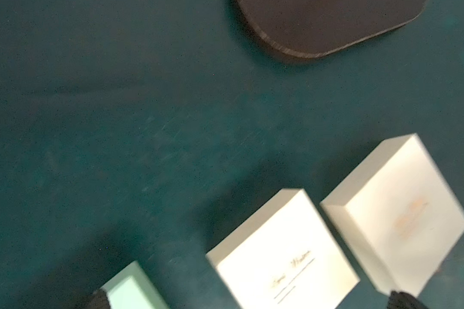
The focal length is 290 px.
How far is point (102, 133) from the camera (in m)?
0.205
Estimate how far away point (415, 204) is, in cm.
23.8
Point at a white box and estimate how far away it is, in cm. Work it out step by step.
Position in the image: (398, 216)
Edges: (351, 250), (448, 186)
Apparent size = √((448 − 351)² + (250 − 186)²) = 116 px
Actual size ≈ 9.9 cm
Distance from the camera = focal length × actual size / apparent size = 290 × 9.9 / 116 = 24.8 cm
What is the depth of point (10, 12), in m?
0.197
